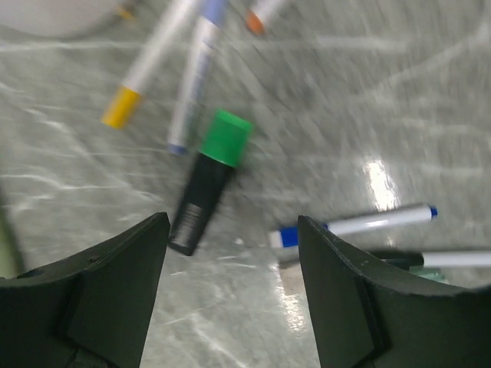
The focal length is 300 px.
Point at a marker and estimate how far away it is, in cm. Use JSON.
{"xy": [207, 32], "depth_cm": 20.1}
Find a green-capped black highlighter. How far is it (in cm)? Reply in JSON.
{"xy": [217, 161], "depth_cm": 20.1}
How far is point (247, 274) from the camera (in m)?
0.22
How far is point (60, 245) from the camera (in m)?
0.24
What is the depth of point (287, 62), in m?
0.21
